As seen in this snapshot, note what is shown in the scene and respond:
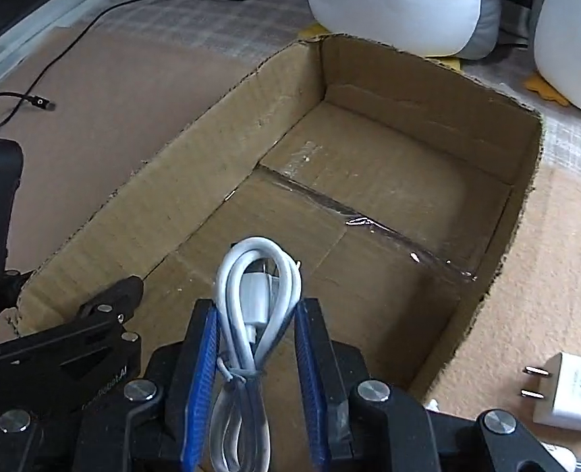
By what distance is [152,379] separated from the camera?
0.085 m

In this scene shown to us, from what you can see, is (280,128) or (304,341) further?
(280,128)

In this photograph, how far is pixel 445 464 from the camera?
7.0 cm

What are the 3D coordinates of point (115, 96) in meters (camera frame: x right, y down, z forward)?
(-0.163, -0.129, 0.348)

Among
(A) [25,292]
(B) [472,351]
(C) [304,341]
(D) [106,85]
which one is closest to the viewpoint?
(C) [304,341]

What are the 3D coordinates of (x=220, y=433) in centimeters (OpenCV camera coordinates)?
(-1.9, 5.7, 10.9)

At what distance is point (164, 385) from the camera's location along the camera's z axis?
8.4 cm

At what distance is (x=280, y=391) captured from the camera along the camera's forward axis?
0.198 m

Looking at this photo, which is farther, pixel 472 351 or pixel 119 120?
pixel 119 120

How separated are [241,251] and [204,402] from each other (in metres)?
0.050

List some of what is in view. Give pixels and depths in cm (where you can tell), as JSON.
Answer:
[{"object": "white cable", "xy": [250, 343]}, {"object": "cardboard box", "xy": [388, 168], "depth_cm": 26.4}]

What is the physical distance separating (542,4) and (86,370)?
0.386m

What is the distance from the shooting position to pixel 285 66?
260 millimetres

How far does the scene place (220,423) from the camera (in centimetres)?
11.0

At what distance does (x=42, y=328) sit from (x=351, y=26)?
1.035 feet

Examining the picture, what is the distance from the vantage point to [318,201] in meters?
0.257

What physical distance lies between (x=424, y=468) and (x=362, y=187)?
209mm

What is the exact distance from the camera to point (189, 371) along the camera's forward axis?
0.285ft
